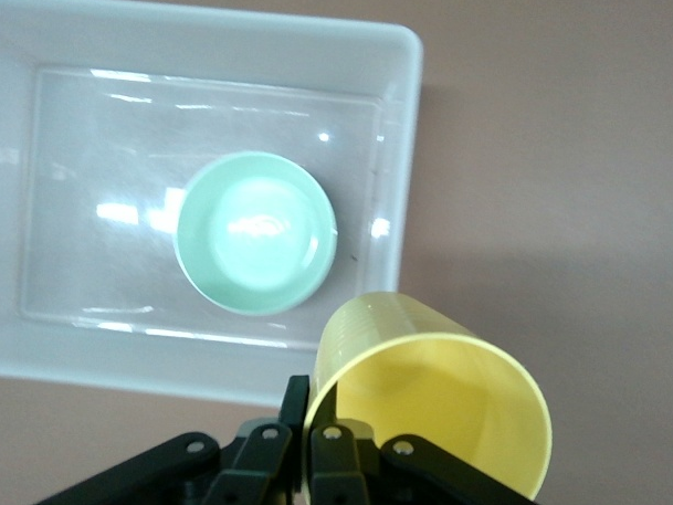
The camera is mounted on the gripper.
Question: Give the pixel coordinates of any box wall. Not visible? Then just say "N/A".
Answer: [408, 151]

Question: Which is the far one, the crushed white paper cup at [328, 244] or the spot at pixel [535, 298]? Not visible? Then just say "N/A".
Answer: N/A

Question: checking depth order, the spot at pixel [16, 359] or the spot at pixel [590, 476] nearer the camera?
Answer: The spot at pixel [16, 359].

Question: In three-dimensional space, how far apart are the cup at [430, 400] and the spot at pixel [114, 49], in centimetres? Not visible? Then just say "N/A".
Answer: 32.4cm.

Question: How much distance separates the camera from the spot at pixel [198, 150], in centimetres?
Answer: 35.8cm.

